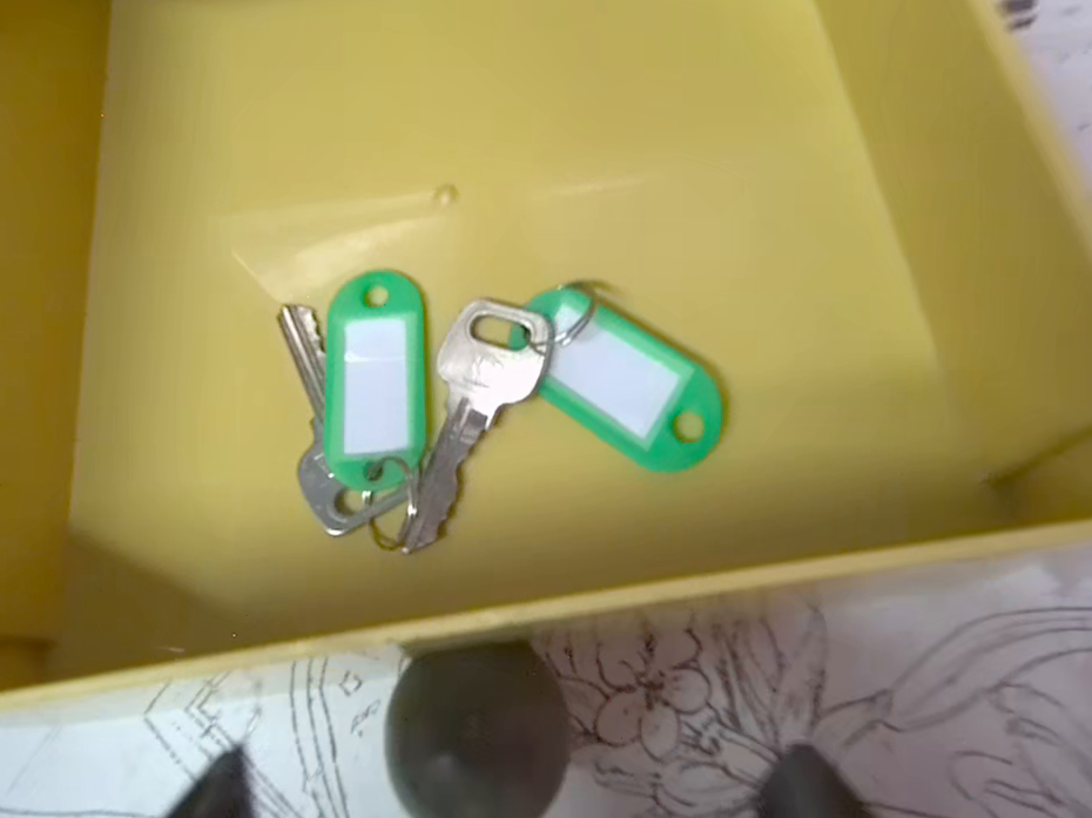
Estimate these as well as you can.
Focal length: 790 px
object width the green tag at pixel (x=379, y=410)	2.2 cm
the key at pixel (x=489, y=376) / the green tag at pixel (x=379, y=410) distance	2.4 cm
the green tag at pixel (x=379, y=410) max extent	4.7 cm
